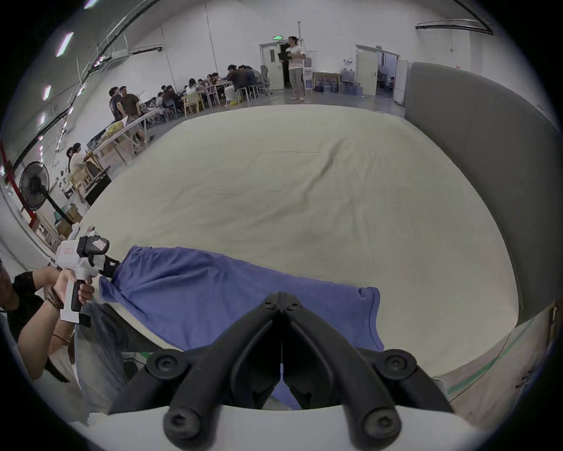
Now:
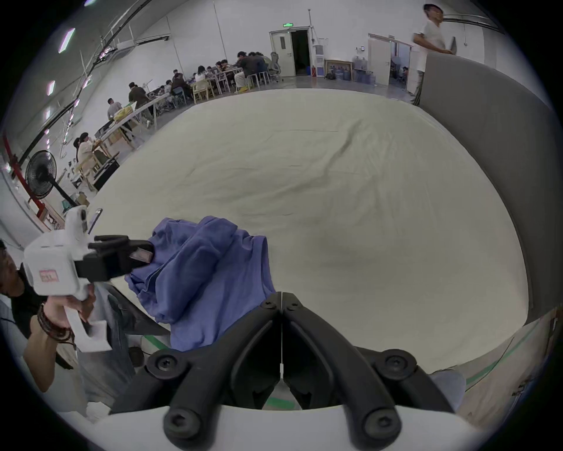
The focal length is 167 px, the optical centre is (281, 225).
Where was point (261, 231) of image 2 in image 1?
[243, 257]
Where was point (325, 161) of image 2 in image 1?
[305, 186]
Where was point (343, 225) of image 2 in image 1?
[320, 251]
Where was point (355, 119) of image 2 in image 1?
[338, 138]
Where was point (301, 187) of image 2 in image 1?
[281, 213]
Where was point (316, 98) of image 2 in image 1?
[301, 116]
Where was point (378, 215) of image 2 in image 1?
[355, 239]
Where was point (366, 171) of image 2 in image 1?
[345, 193]
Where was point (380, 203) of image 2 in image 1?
[357, 226]
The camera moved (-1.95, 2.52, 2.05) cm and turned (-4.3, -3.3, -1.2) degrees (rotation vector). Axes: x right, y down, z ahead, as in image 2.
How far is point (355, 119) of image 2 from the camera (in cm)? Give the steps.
Match in image 1: (338, 138)
Lens distortion: too large to triangulate
Depth: about 52.3 cm
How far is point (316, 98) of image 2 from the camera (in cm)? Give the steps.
Match in image 1: (301, 116)
Lens distortion: too large to triangulate
Depth: about 74.1 cm
